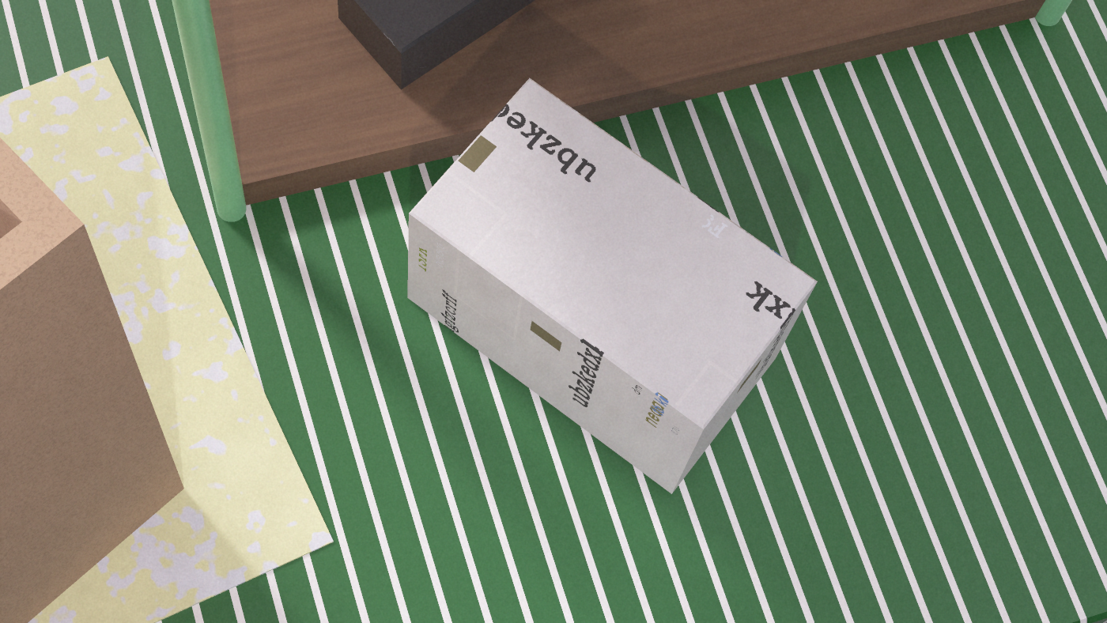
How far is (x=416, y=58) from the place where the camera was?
0.669 m

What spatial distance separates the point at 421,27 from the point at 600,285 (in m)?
0.130

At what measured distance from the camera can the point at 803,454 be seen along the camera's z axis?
660 mm

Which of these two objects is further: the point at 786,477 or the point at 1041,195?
the point at 1041,195

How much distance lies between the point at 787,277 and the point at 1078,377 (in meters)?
0.145

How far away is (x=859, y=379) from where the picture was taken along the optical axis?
0.673 metres

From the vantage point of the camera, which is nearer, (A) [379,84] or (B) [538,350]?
(B) [538,350]

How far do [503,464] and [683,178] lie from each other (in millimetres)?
134

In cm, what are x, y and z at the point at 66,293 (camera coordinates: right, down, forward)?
(-12.0, -0.4, 45.3)

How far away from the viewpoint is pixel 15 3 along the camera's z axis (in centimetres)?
70.3

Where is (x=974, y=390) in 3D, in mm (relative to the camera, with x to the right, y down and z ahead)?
(155, 29, 675)

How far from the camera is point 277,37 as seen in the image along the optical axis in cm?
68.7

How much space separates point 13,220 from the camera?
44.0 centimetres

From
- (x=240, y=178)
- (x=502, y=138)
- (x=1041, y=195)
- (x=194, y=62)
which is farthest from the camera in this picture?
(x=1041, y=195)

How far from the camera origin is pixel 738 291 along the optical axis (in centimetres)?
60.0

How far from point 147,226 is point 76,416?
169 mm

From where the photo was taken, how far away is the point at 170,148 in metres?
0.686
